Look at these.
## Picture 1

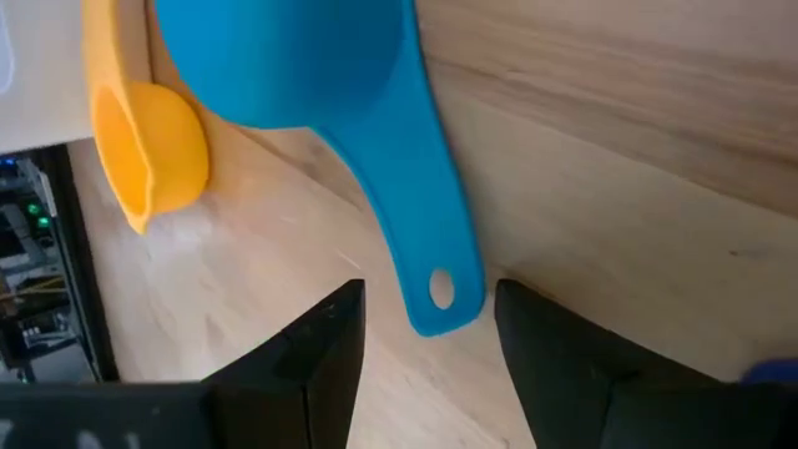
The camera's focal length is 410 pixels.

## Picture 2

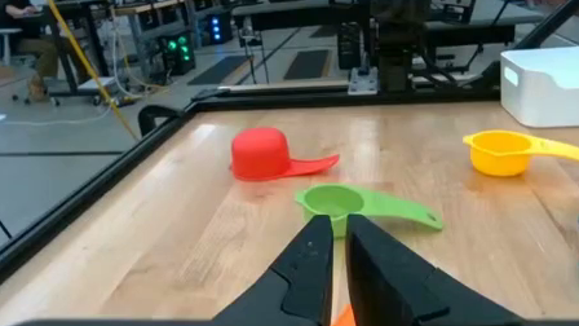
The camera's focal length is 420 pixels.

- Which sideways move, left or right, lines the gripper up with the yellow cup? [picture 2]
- right
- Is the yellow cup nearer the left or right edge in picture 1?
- left
